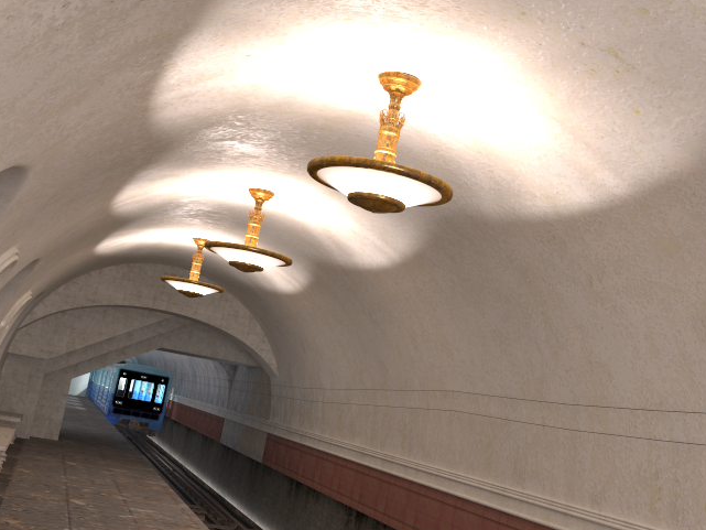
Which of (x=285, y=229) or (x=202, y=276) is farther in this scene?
(x=202, y=276)

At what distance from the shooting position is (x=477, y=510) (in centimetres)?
1068

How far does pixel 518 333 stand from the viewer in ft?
31.5

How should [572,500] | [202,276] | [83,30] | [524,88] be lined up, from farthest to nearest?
[202,276] → [572,500] → [524,88] → [83,30]

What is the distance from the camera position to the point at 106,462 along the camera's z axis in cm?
1876

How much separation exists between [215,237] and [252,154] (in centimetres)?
612

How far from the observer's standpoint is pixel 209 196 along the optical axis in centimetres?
1205

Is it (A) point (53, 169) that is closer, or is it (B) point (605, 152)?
(B) point (605, 152)

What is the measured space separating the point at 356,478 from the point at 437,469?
10.8 ft

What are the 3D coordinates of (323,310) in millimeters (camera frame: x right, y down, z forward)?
(-468, 726, 15734)

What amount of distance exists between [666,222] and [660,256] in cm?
39

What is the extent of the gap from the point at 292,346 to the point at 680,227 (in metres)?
13.2

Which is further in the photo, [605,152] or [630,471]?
[630,471]

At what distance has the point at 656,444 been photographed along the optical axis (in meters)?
7.60

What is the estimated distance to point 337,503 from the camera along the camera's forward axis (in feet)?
52.4

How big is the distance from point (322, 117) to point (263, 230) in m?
5.94

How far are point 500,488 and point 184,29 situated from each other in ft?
21.6

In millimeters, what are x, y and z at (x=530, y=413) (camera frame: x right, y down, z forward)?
(1787, 1500, 9708)

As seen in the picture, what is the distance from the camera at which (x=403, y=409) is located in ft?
44.0

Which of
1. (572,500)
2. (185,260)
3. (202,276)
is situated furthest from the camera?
(202,276)

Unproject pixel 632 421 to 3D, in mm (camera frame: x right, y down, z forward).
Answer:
(2320, 1298, 7918)

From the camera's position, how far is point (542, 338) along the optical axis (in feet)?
30.0

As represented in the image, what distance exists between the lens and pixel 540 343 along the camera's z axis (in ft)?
30.3
